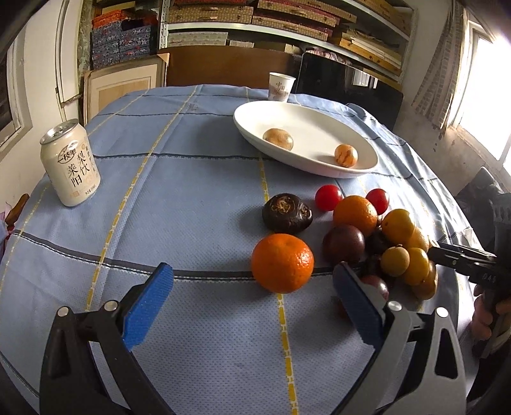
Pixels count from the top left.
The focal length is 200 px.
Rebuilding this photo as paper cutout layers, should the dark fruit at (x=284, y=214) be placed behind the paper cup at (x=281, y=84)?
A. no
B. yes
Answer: A
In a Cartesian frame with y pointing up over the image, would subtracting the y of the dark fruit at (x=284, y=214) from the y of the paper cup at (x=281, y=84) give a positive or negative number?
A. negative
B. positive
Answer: B
